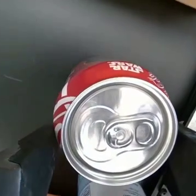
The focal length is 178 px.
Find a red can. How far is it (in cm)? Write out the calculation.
Location: (118, 118)
Edges: (115, 61), (115, 185)
Apparent size = 185 - 61 = 124 px
Real size ≈ 6.0 cm
Depth = focal length × real size / apparent size = 178 × 6.0 / 124 = 8.6 cm
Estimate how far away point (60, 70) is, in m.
0.190
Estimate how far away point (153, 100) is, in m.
0.079
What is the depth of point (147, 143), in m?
0.083
